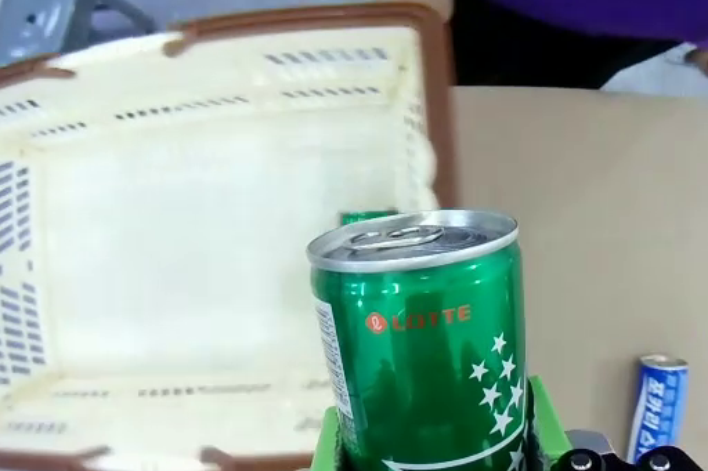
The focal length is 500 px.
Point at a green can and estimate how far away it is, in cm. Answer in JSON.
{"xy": [423, 384], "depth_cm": 10.5}
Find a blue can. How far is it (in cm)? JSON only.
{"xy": [656, 405], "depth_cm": 45.8}
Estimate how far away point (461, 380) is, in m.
0.105
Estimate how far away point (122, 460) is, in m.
0.252
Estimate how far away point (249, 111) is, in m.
0.414
